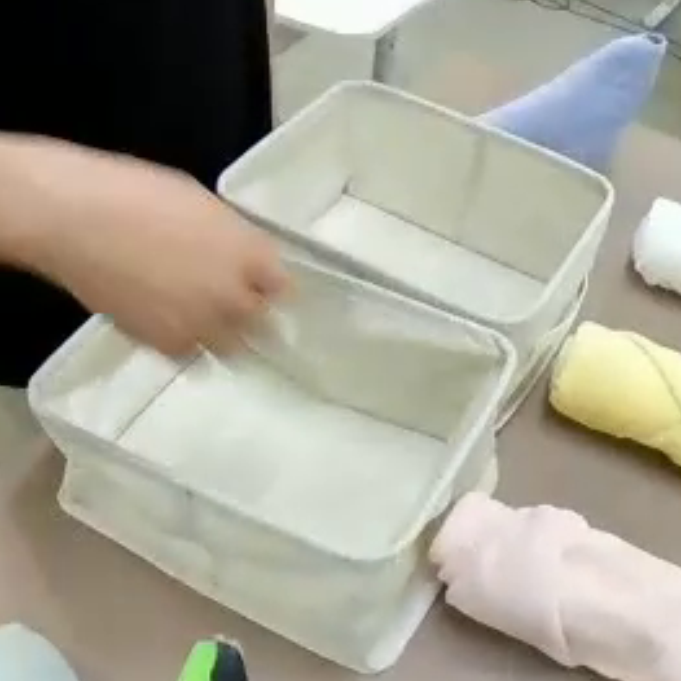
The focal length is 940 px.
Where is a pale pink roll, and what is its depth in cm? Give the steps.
Position in the image: (534, 576)
Edge pixels: (570, 667), (631, 547)
Size in pixels = sqrt((631 - 570)^2 + (667 - 547)^2) = 135 px
Real size: about 9.2 cm
Depth = focal length * real size / size in pixels = 940 * 9.2 / 135 = 64.1 cm
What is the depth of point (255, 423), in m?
0.72
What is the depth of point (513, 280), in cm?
88.4
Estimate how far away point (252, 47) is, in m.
0.76
